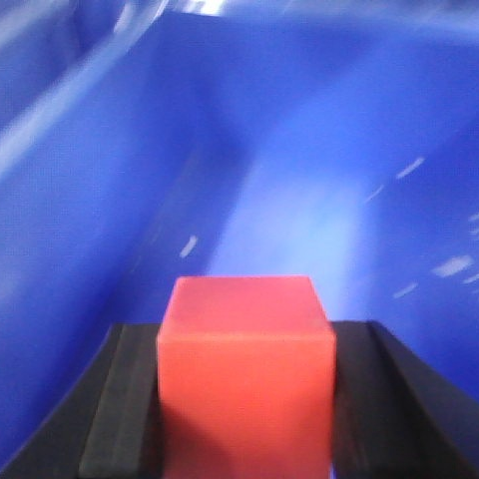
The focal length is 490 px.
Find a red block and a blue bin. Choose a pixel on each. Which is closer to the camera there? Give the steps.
Red block: pixel (247, 343), depth ≈ 9.3 cm
Blue bin: pixel (121, 147), depth ≈ 38.3 cm
Comparison: 9.3 < 38.3
Closer to the camera: red block
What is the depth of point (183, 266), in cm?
42.7
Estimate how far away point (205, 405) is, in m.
0.095
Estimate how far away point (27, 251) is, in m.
0.295
